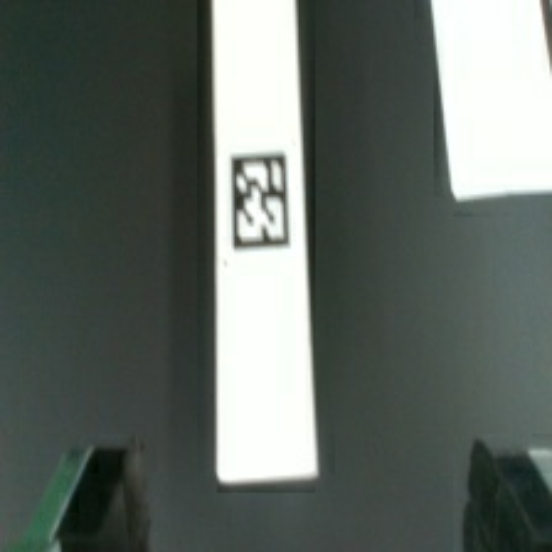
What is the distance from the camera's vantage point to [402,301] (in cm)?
16.0

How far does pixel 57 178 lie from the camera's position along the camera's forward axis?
0.546ft

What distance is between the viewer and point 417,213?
0.546 ft

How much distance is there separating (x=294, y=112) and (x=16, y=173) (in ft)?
0.40

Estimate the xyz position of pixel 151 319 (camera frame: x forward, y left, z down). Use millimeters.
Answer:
(157, 52, 11)

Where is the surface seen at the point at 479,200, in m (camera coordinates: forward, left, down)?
(0.167, -0.085, -0.017)

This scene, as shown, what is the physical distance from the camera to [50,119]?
171 mm

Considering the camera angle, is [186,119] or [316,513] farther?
[186,119]

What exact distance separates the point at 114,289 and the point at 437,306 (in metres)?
0.13

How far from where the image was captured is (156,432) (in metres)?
0.15

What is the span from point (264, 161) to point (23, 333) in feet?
0.34

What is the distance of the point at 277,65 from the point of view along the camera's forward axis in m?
0.14

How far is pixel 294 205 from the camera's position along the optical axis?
134 millimetres

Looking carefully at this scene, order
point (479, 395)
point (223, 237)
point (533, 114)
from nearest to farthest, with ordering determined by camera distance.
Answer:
point (223, 237) → point (479, 395) → point (533, 114)

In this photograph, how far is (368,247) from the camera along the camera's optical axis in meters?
0.16

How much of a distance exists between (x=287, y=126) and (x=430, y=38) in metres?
0.09

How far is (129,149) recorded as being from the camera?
0.555 ft

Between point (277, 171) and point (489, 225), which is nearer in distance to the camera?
point (277, 171)

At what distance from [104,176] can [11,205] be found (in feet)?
0.13

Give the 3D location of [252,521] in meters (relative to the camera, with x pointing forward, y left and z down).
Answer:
(0.145, 0.010, 0.052)

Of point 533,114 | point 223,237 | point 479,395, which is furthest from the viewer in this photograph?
point 533,114

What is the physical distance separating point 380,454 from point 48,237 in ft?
0.47

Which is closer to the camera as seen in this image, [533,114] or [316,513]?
[316,513]
